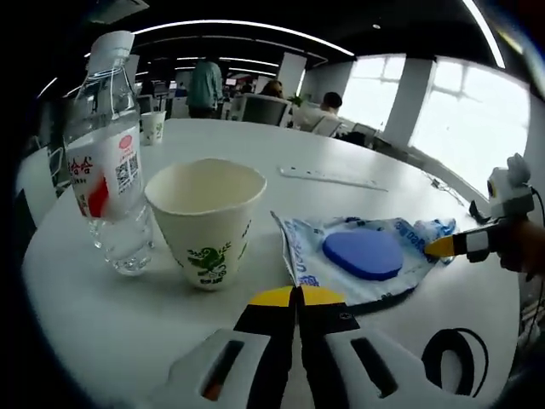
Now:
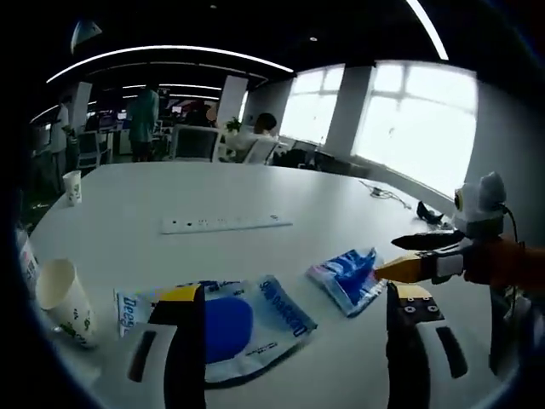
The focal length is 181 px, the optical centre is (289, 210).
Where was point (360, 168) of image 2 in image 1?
[416, 159]
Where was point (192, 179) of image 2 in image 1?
[284, 138]
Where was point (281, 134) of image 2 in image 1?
[340, 115]
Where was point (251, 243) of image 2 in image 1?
[367, 196]
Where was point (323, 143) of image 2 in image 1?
[382, 130]
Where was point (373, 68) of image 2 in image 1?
[434, 63]
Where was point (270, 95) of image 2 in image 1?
[328, 76]
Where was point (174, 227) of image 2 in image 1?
[294, 172]
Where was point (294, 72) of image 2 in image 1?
[354, 55]
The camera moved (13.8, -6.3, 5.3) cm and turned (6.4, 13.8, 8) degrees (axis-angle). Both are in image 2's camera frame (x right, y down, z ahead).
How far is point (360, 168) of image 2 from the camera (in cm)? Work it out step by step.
Match in image 1: (416, 159)
Lens distortion: too large to triangulate
Depth ≈ 226.3 cm
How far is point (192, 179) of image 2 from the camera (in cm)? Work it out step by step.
Match in image 1: (284, 138)
Lens distortion: too large to triangulate
Depth ≈ 54.3 cm
